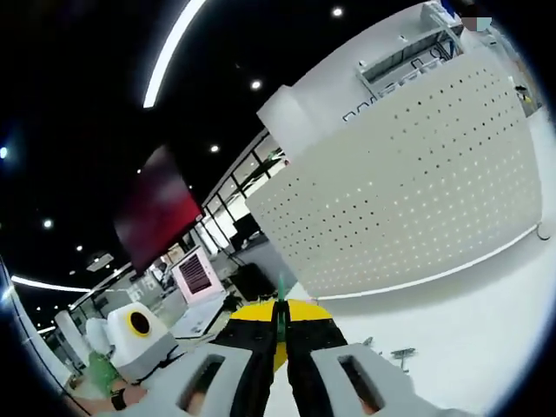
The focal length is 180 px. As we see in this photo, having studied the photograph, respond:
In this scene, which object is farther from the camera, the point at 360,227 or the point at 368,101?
the point at 368,101

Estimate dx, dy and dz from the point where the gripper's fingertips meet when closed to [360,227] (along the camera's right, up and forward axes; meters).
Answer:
(0.147, 0.031, 0.217)

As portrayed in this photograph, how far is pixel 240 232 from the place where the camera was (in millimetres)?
2908

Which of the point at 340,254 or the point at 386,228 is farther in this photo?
the point at 340,254

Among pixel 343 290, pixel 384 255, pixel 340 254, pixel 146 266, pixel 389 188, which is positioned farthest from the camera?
pixel 146 266

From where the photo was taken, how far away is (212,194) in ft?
17.561

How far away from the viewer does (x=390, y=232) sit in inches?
12.20

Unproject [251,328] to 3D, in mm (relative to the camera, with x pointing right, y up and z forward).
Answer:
(-13, -51, 70)

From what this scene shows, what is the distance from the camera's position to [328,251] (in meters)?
0.416

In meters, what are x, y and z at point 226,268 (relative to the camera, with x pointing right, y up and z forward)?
(-1.402, -1.376, 4.420)

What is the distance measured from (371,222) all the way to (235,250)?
2.816 m

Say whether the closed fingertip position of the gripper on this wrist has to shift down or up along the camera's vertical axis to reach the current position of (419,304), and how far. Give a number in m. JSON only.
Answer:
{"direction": "down", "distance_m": 0.123}

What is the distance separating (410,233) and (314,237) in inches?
8.64

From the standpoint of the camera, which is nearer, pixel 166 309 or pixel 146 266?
pixel 146 266

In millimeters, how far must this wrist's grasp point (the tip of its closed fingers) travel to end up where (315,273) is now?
369

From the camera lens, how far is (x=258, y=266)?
256.6 cm

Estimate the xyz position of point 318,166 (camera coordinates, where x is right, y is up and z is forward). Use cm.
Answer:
(7.2, 9.4, 34.1)

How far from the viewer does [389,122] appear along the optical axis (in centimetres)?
23.1

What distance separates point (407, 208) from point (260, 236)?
253.5 centimetres

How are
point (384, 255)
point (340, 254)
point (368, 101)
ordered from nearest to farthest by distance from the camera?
point (384, 255)
point (340, 254)
point (368, 101)

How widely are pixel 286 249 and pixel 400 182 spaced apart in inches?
13.22

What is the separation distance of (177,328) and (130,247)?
0.463m

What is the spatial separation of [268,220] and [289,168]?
0.164 metres

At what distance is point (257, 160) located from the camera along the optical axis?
406.1 cm

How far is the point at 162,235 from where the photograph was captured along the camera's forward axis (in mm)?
636

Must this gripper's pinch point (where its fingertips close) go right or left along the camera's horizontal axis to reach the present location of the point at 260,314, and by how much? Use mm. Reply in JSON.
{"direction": "left", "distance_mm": 22}

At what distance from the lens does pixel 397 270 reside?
330 millimetres
